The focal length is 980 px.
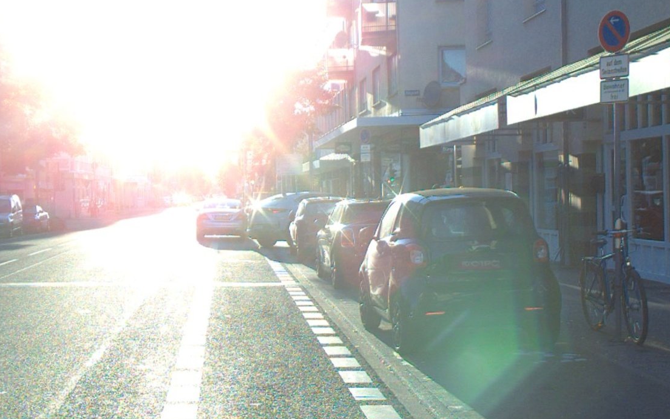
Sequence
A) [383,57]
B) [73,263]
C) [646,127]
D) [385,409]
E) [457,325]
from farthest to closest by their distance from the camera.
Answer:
[383,57], [73,263], [646,127], [457,325], [385,409]

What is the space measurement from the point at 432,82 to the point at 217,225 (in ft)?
30.2

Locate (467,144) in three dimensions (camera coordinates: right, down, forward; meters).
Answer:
(3.41, -1.59, 25.19)

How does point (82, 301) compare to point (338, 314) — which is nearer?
point (338, 314)

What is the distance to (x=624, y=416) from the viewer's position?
6.88 m

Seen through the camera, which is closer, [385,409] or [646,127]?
[385,409]

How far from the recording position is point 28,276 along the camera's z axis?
18.6 metres

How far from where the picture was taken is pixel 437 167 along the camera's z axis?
40284 millimetres

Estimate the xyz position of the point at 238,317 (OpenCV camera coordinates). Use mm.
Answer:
(-1244, 1322, 12655)

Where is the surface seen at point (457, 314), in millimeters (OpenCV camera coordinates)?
(1180, 962, 9461)

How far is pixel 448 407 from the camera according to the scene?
7382mm

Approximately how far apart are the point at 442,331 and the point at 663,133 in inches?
283

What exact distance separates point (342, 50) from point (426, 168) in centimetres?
1011

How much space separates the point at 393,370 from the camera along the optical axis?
900cm

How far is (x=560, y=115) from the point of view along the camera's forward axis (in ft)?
56.2

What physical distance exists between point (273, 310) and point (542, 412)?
644cm

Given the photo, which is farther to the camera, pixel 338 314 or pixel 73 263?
pixel 73 263

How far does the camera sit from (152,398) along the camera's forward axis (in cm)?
766

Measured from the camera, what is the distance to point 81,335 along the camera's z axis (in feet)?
35.6

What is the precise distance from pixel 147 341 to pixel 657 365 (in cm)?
523

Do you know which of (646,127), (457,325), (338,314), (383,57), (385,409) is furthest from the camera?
(383,57)

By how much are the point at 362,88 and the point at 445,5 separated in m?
11.5

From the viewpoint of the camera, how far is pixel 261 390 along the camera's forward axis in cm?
807
